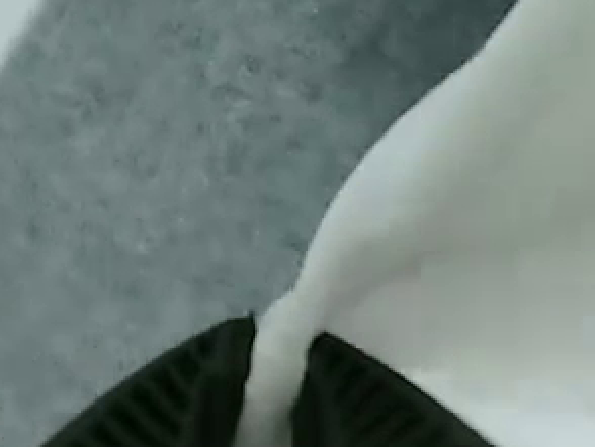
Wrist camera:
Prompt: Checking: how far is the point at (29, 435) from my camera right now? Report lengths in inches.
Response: 11.5 in

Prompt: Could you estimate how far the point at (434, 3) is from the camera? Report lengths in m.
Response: 0.229 m

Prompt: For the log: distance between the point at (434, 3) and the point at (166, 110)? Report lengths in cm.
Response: 8.7 cm

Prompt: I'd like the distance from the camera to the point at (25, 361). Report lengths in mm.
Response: 294 mm

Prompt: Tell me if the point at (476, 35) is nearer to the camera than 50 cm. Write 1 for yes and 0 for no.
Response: 1

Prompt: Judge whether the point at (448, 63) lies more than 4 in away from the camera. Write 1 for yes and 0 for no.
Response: 1

